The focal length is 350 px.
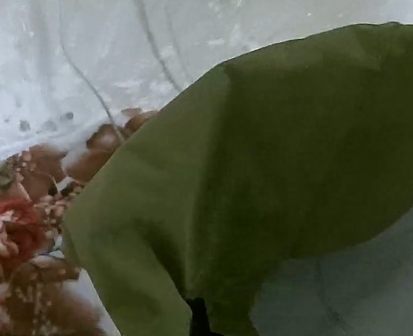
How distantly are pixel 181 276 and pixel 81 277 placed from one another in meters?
0.278

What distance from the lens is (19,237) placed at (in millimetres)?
360

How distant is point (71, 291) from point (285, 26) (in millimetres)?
486

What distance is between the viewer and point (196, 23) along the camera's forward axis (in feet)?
1.543

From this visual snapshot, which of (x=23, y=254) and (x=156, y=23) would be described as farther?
(x=156, y=23)

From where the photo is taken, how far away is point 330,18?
54.8 centimetres

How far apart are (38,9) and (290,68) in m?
0.374

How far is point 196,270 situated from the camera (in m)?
0.114

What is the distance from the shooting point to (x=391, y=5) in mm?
576

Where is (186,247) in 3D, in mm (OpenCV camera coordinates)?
(-6, 26, 112)

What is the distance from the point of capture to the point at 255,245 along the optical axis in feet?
0.430

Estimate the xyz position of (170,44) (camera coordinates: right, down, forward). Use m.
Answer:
(-0.046, -0.175, 0.473)

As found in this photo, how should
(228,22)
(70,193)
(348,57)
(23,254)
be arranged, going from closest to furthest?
(348,57)
(23,254)
(70,193)
(228,22)

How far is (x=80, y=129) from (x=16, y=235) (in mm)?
178

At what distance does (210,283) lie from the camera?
120 mm

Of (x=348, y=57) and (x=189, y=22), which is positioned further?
(x=189, y=22)

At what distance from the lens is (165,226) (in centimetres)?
11.2
